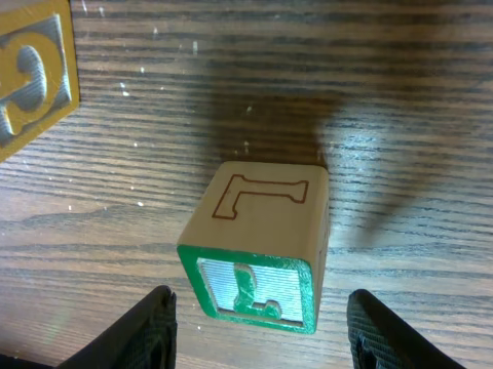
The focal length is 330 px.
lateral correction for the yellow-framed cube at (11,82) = left
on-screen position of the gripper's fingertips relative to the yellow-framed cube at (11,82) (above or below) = below
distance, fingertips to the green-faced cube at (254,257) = 0.03 m
